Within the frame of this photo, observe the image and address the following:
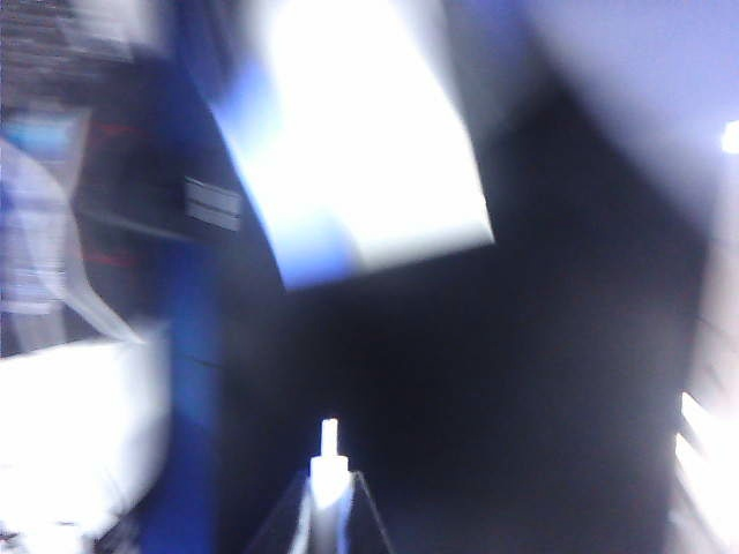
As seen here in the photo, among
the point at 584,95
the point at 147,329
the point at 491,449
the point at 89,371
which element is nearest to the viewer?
the point at 584,95

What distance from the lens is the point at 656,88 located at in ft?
1.02

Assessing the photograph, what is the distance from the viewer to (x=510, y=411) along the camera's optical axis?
364mm

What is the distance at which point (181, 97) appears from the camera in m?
0.52

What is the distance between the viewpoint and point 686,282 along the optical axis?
324mm

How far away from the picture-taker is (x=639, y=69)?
0.31 m

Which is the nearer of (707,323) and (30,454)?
(707,323)

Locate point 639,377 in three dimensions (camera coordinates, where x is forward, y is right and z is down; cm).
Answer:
(34.0, 17.0, 6.6)

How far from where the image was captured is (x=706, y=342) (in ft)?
1.07

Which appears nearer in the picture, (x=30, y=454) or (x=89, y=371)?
(x=30, y=454)

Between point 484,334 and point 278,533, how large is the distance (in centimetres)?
29.3

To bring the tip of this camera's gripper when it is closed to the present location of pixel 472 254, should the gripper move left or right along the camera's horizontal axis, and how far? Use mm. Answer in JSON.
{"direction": "right", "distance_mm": 74}

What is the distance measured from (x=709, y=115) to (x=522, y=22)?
122 mm

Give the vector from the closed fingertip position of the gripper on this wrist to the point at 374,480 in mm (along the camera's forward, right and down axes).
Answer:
(303, 8, 119)

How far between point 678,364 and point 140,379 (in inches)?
19.55

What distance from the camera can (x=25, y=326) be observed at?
0.40 m

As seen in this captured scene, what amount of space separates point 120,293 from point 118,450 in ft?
0.53

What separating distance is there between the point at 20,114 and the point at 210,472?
0.30m

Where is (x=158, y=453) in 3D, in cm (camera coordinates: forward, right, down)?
(59.9, -24.7, 20.2)

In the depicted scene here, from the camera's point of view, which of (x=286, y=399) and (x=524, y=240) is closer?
(x=524, y=240)

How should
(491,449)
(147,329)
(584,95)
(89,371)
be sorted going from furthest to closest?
(147,329) > (89,371) > (491,449) > (584,95)

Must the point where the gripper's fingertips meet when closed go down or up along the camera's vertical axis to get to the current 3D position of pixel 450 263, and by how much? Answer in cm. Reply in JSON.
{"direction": "up", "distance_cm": 4.5}

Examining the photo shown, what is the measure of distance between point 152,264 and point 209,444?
212 mm

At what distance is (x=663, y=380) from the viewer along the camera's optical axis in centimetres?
33.7

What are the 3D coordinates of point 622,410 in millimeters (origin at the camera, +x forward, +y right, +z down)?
(347, 162, 89)

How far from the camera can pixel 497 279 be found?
351mm

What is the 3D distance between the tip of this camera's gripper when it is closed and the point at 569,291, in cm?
28.1
